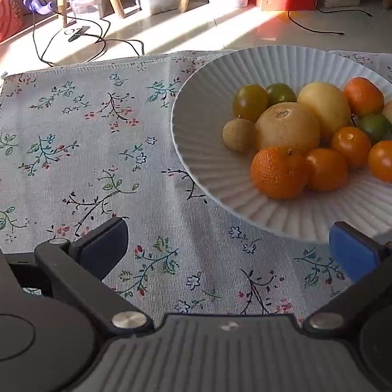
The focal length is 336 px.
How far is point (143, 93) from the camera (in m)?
0.318
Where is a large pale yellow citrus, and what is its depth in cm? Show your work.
Location: (288, 126)
Edges: (255, 125), (320, 129)
Size in the image = √((320 - 255)² + (129 - 125)²) = 65 px
Real size ≈ 4.9 cm
Distance from the camera = focal length · real size / size in the image = 336 · 4.9 / 65 = 25.3 cm
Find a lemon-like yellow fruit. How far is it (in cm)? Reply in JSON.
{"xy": [324, 104], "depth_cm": 25.4}
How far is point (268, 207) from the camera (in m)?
0.207
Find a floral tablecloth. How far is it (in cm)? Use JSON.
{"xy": [69, 153], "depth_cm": 26.3}
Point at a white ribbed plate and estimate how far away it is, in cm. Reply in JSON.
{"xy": [204, 163], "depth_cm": 22.5}
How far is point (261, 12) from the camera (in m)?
1.159
